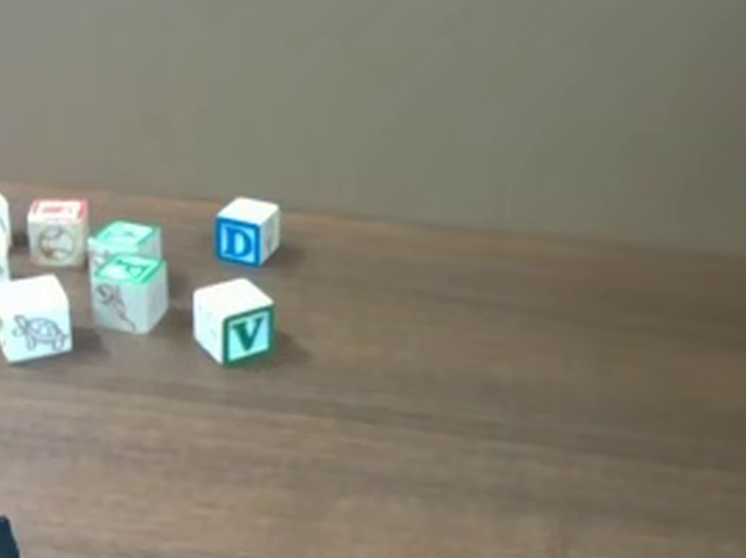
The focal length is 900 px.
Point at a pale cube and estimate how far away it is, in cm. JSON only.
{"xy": [34, 332], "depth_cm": 42.9}
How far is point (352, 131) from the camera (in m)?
0.608
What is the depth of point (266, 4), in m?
0.572
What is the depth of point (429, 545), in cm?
35.2
